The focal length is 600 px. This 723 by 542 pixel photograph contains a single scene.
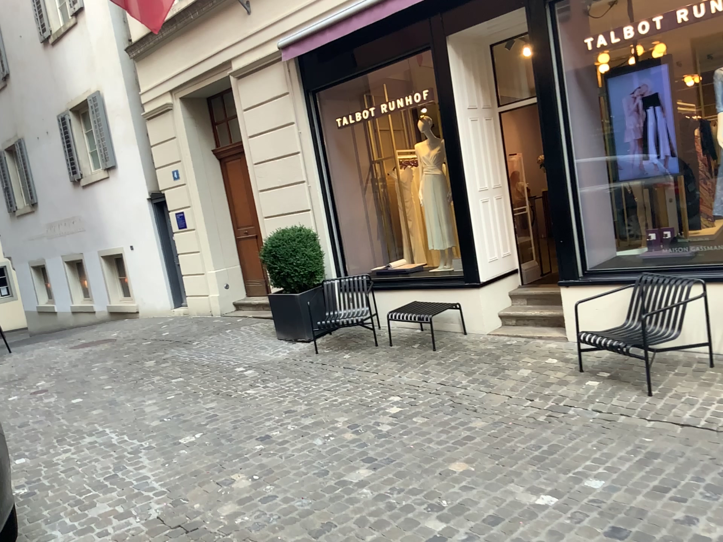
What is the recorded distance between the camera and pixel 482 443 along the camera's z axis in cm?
389

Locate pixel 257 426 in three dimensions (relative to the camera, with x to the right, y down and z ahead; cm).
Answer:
(-76, 121, 466)

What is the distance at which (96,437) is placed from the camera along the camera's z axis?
479cm

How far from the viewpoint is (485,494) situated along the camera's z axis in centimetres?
320

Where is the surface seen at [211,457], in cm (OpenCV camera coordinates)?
(-98, 128, 411)

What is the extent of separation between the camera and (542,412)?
4336mm

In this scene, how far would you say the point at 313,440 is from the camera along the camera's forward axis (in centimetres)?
423

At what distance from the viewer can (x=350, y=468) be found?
12.1 ft

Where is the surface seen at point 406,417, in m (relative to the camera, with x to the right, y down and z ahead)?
(0.39, 1.10, 4.50)

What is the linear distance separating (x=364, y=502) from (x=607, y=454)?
1490mm

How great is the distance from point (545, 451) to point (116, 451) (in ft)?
9.91

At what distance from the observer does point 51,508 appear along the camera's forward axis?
11.5 feet

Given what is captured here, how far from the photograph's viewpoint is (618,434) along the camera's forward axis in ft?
12.6

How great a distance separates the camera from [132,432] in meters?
4.86
